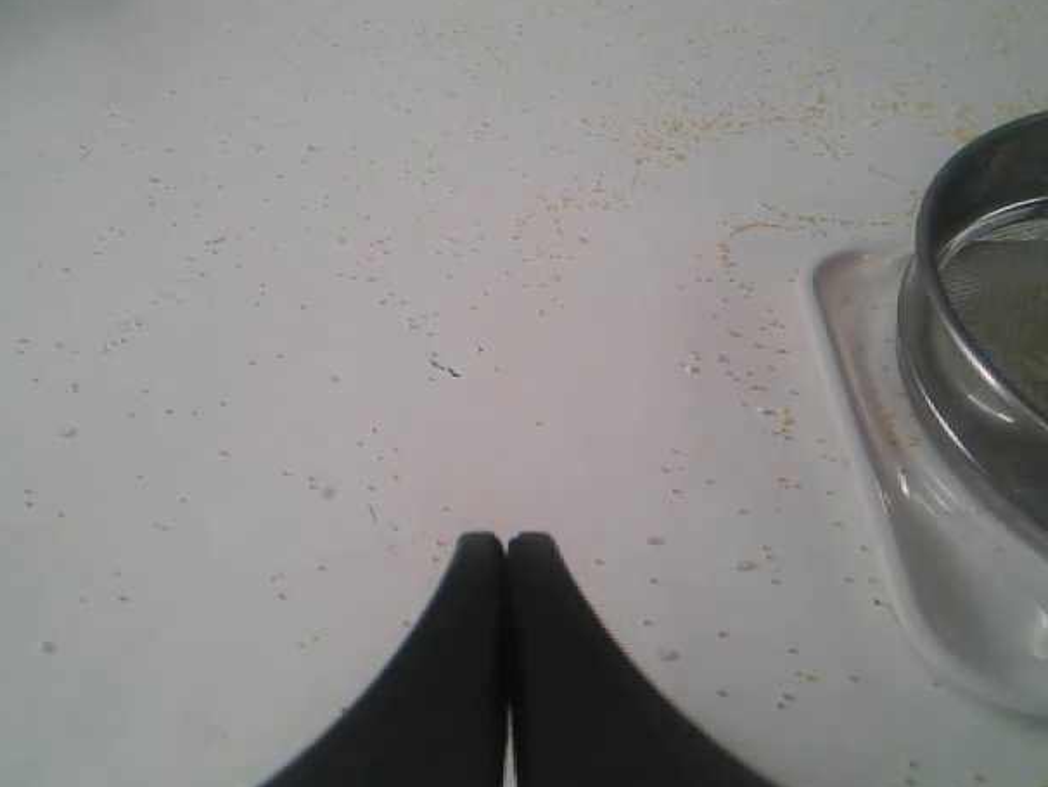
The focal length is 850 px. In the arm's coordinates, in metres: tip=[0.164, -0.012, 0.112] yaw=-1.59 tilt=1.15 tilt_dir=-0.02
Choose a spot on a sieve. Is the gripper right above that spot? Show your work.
Sieve: at (972, 298)
Where the gripper would land: below the picture
Offset right in the picture ≈ 0.181 m
Offset up in the picture ≈ 0.191 m
Picture right, in the arm's axes = (cos(yaw), sin(yaw)) = (cos(-1.59), sin(-1.59)) = (-0.019, -1.000)
Picture up, in the arm's axes = (-sin(yaw), cos(yaw)) = (1.000, -0.019)
Move = offset right · picture right + offset up · picture up = 0.181 · (-0.019, -1.000) + 0.191 · (1.000, -0.019) = (0.188, -0.185) m
New position = tip + move = (0.164, -0.012) + (0.188, -0.185) = (0.352, -0.197) m
Length of the move = √(0.188² + (-0.185)²) = 0.264 m
Lined up (within 0.02 m)? 0.264 ≥ 0.02, so no
